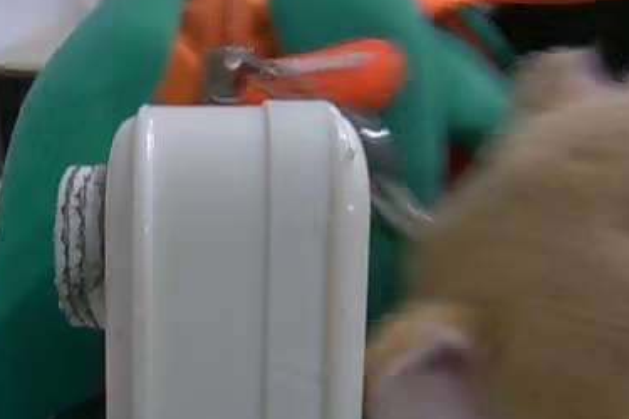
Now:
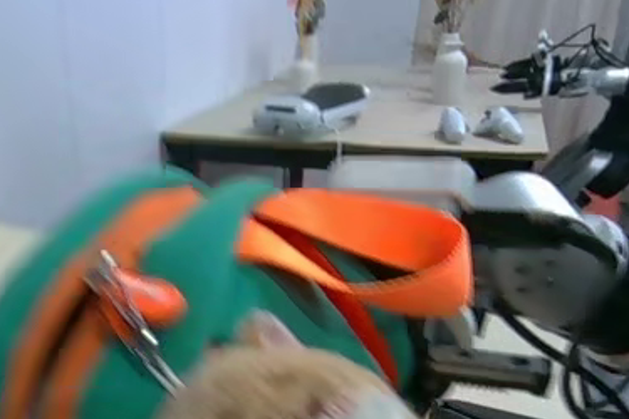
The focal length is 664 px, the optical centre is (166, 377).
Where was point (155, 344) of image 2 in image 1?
moved
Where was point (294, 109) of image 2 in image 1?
hidden
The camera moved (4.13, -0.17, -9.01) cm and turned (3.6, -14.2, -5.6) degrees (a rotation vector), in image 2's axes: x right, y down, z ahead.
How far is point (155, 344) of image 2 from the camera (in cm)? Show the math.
Same point in image 1: it moved, so can't triangulate
Estimated depth ≈ 17.4 cm
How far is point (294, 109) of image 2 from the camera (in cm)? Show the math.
Same point in image 1: hidden, so can't triangulate
Estimated depth ≈ 102.4 cm
